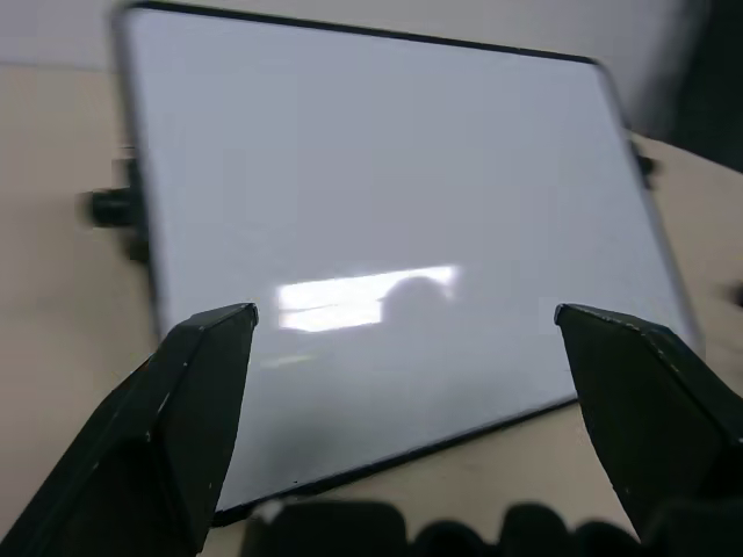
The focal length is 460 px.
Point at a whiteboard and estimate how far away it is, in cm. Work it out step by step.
Pixel: (406, 194)
Opposite edges: (328, 25), (461, 434)
Size in pixels = sqrt((461 - 328)^2 + (434 - 25)^2) = 430 px
True size: about 19.5 cm
Depth = focal length * true size / size in pixels = 460 * 19.5 / 430 = 20.9 cm
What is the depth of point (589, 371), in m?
0.091
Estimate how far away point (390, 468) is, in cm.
16.9
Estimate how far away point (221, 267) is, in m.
0.169
